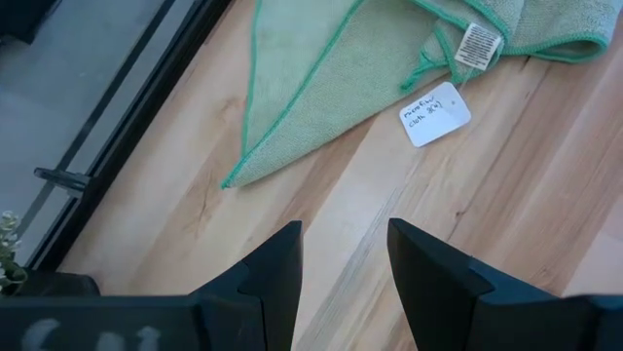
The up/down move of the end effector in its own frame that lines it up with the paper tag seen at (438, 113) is 1.8 cm up.
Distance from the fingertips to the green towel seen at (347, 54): 23.6 cm.
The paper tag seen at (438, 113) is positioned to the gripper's right.
